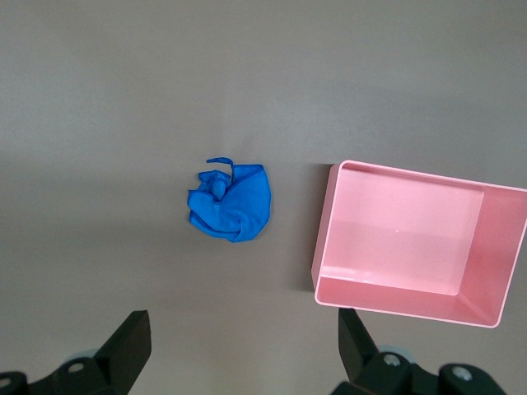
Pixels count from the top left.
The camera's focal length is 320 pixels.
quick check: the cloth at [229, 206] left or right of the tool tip Left
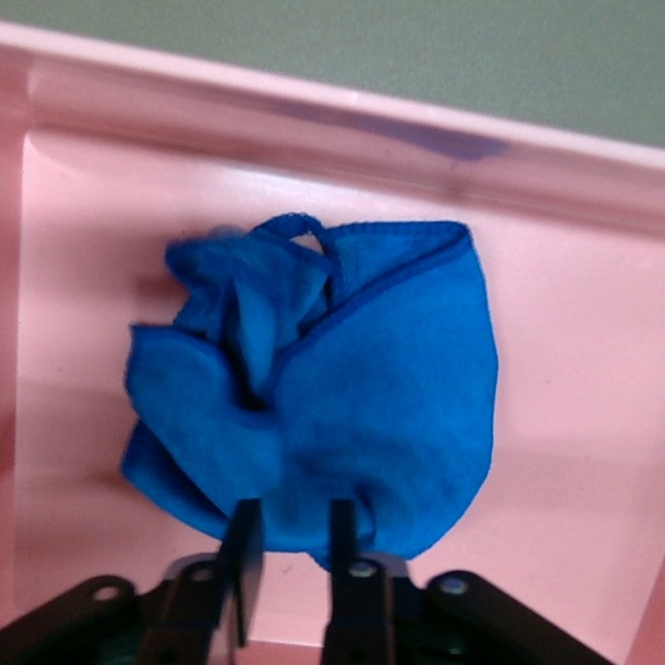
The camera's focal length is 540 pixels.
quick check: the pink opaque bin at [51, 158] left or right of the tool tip Left
